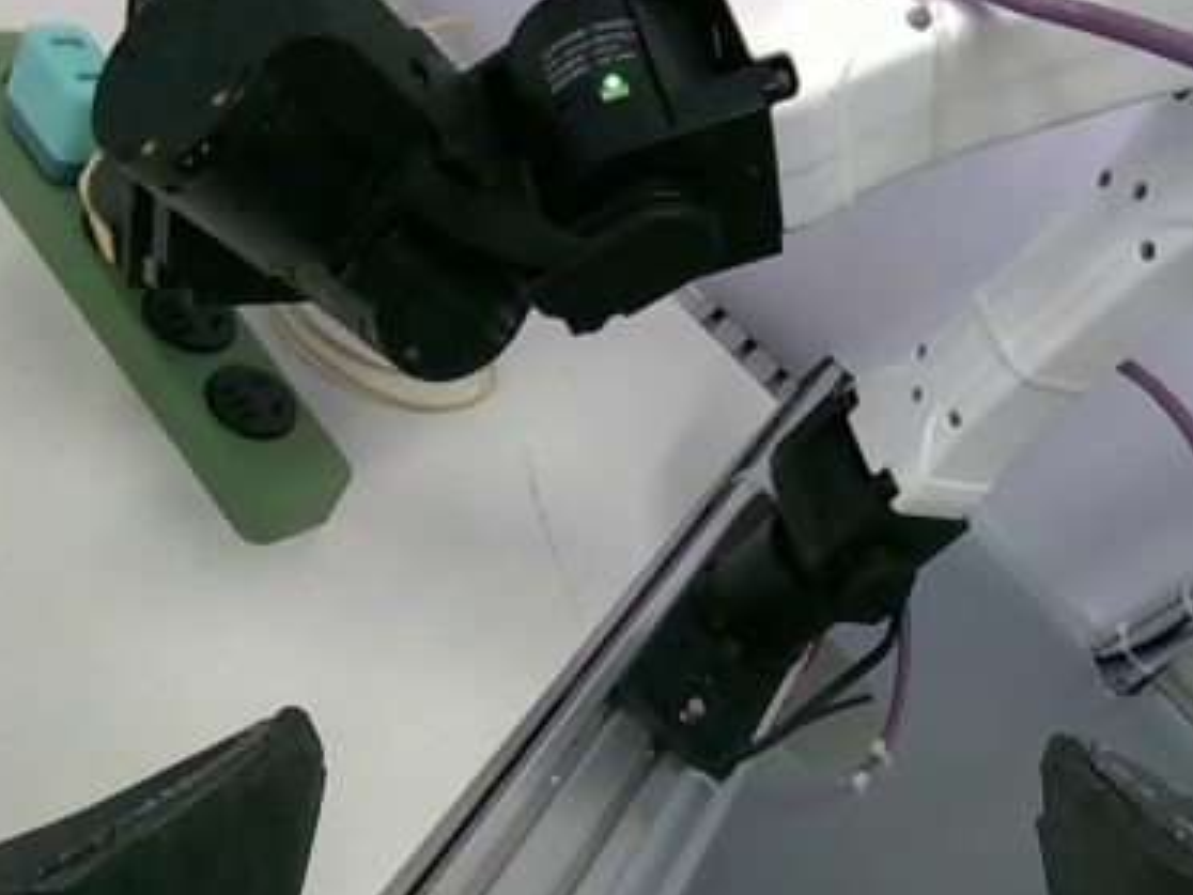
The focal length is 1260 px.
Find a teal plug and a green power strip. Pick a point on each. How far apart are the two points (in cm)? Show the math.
Teal plug: at (59, 65), depth ≈ 47.9 cm
Green power strip: at (277, 485), depth ≈ 50.5 cm
Offset across the image ≈ 17.7 cm
Depth offset = 50.5 - 47.9 = 2.6 cm
Distance = √(offset across the image² + depth offset²) = √(17.7² + 2.6²) = 17.9 cm
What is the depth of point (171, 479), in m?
0.502
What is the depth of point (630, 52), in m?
0.333
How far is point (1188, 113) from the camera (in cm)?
43.1
